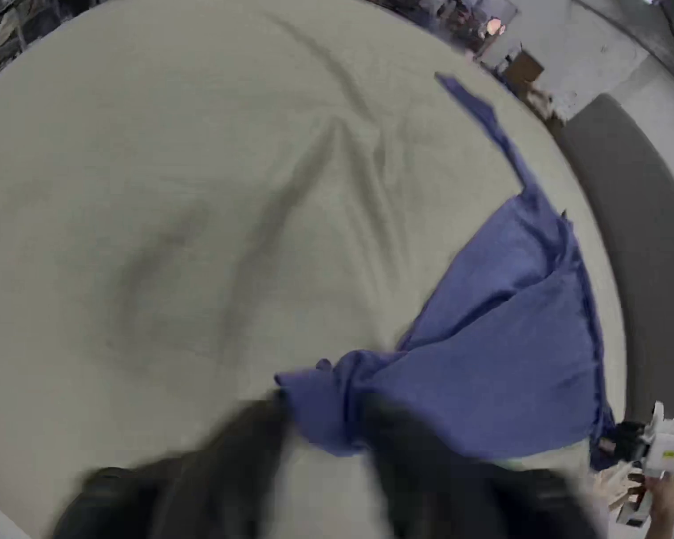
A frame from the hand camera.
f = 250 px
How far back from the lens is point (214, 314)?
[A] 121 millimetres
[B] 85 millimetres
Answer: [A] 121 millimetres
Find out if point (259, 368) is farther than 60 millimetres from the camera
[A] No
[B] Yes
Answer: [B] Yes
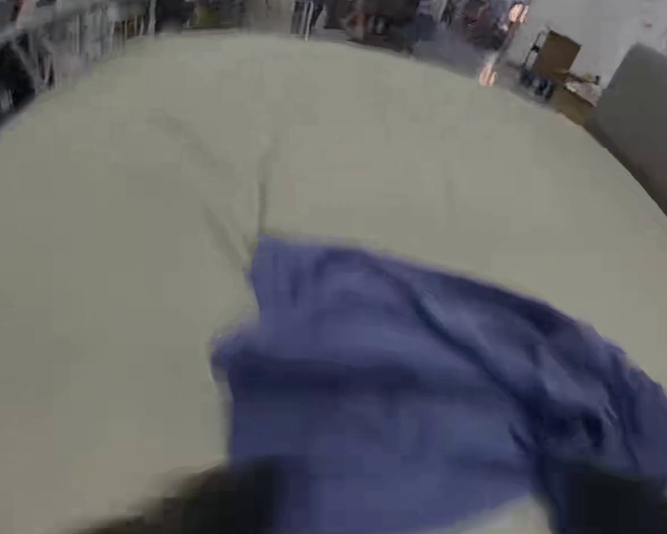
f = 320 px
How far back from the lens is point (525, 160)?
[A] 602 millimetres
[B] 413 millimetres
[C] 284 millimetres
[D] 877 millimetres
Answer: [A] 602 millimetres
Find out if point (460, 159) is farther than 1200 millimetres from the camera
[A] Yes
[B] No
Answer: [B] No
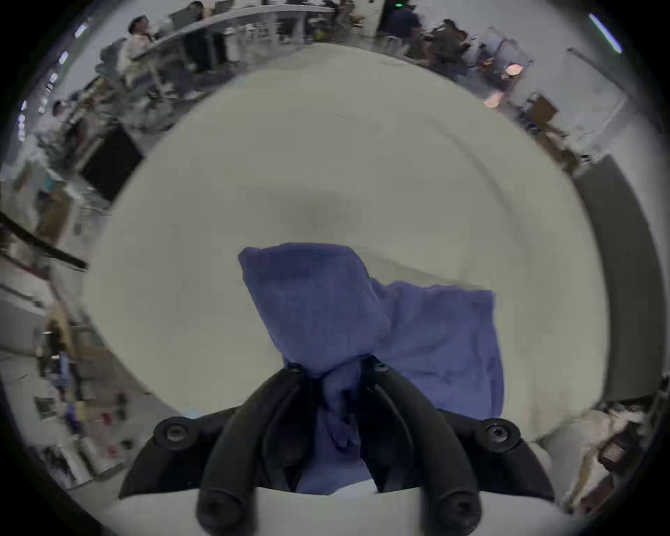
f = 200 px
How far back from the lens is point (164, 284)?
[A] 225 millimetres
[B] 103 millimetres
[C] 488 millimetres
[D] 1061 millimetres
Answer: [A] 225 millimetres
Find out if point (488, 189) is farther than 800 millimetres from the camera
[A] Yes
[B] No
Answer: [B] No
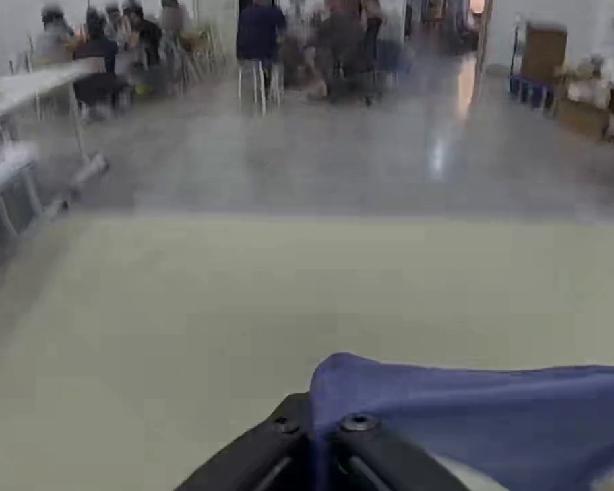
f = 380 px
How far back from the lens is point (342, 145)?
[A] 4316 millimetres
[B] 2620 millimetres
Answer: [B] 2620 millimetres
Find out if point (146, 175) is farther than 1000 millimetres from the camera
[A] No
[B] Yes
Answer: [B] Yes
